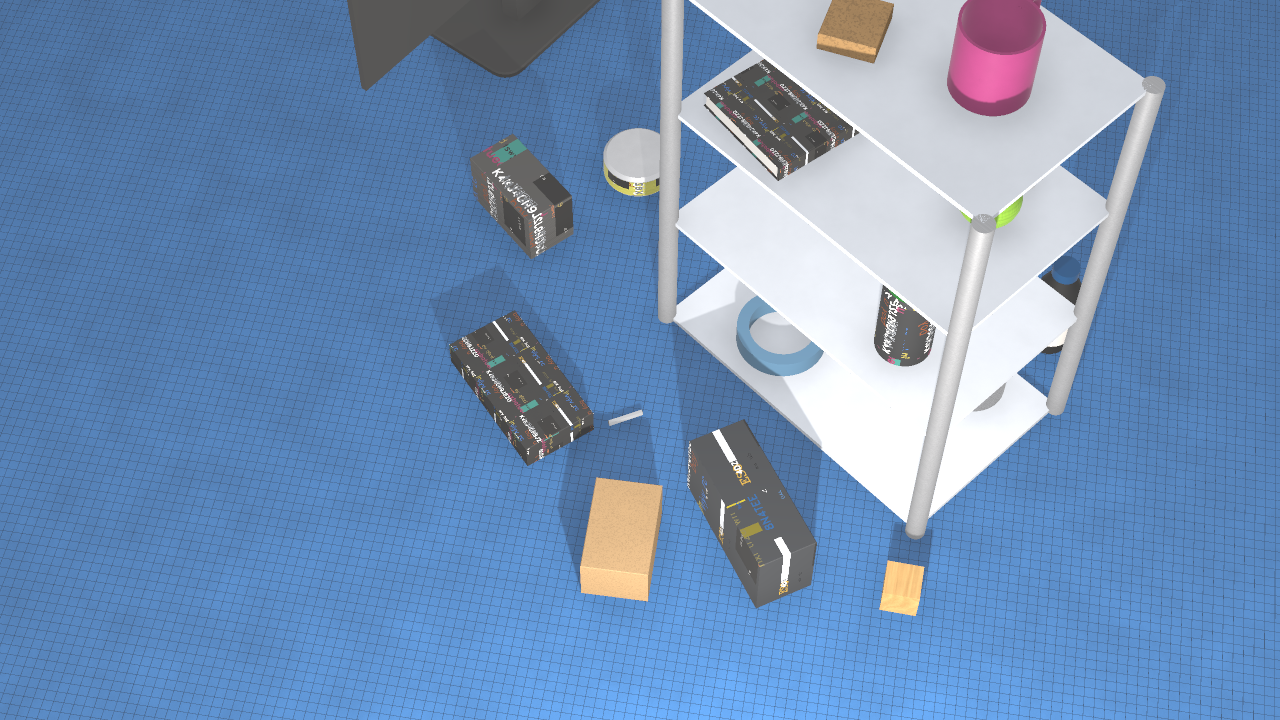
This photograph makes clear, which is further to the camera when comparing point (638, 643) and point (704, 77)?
point (704, 77)

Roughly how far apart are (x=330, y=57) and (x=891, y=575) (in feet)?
3.312

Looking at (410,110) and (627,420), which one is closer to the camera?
(627,420)

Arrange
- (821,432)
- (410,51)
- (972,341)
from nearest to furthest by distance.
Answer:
(972,341), (821,432), (410,51)

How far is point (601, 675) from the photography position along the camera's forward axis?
7.165 ft

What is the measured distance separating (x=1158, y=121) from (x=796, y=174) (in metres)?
0.721

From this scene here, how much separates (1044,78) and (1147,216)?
65.6 cm

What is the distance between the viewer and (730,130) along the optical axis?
2.116 metres

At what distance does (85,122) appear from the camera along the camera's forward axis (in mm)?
2602

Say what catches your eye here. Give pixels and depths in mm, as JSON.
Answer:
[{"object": "can", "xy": [633, 162], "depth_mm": 2521}]

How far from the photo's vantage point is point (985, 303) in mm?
1998

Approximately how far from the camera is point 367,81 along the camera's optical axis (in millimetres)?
2519

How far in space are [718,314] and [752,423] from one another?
0.493 ft

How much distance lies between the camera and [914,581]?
220.1cm

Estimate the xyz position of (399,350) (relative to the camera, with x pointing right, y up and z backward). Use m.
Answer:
(-0.278, 0.011, -2.412)

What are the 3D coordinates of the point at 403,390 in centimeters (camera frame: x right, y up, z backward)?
(-26.9, -3.5, -238.1)

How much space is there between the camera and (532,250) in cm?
247.1

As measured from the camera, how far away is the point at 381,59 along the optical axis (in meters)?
2.518
